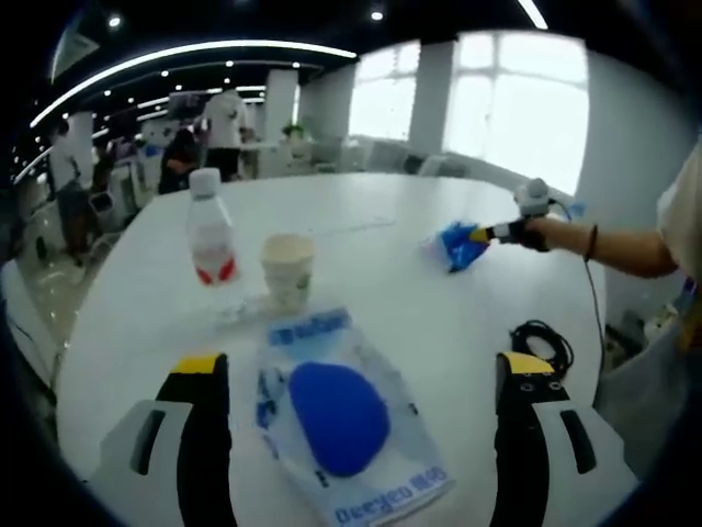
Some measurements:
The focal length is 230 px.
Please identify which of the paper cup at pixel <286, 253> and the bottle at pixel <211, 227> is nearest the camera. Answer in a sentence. The paper cup at pixel <286, 253> and the bottle at pixel <211, 227> differ in depth, and the closer of them is the bottle.
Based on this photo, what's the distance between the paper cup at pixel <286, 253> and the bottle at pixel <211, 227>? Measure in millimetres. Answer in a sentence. The paper cup at pixel <286, 253> and the bottle at pixel <211, 227> sit about 92 mm from each other.
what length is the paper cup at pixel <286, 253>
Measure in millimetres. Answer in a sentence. The longest measurement of the paper cup at pixel <286, 253> is around 96 mm.
